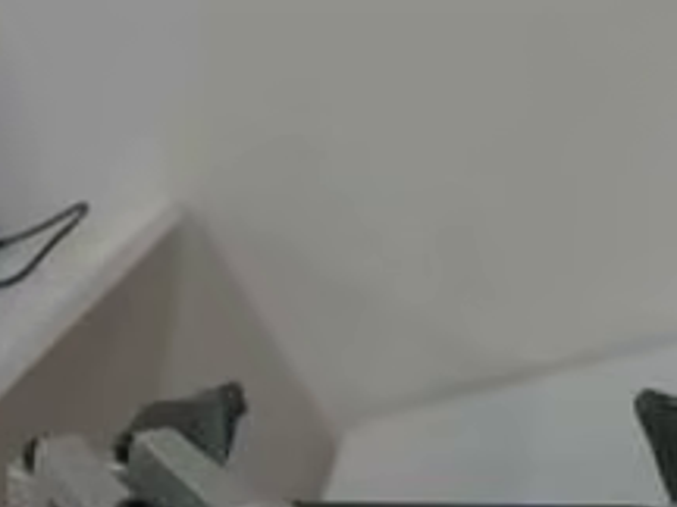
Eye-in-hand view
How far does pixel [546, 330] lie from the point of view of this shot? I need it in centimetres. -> 74.3
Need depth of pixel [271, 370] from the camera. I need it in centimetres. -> 80.5
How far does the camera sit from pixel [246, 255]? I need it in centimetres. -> 77.7
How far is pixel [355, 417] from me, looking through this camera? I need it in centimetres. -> 80.2
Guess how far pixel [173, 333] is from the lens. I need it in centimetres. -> 81.3
